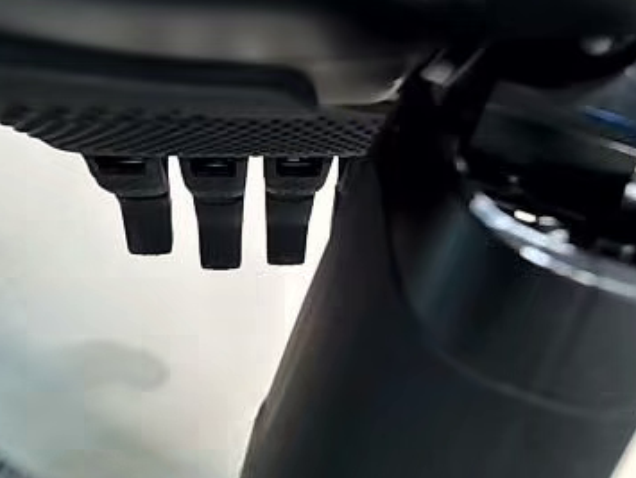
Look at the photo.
The distance between the camera and the surface at (602,115) comes out to 6cm.
In camera coordinates, the surface at (357,231) has a depth of 6cm.
The z-distance from the camera to the surface at (377,119) is 8cm.
Relative to the camera, the surface at (346,85) sits at a depth of 6cm.
Between the surface at (328,117) and the surface at (189,17), the greater distance from the camera belongs to the surface at (328,117).
The camera is separated from the surface at (24,90) by 6cm.
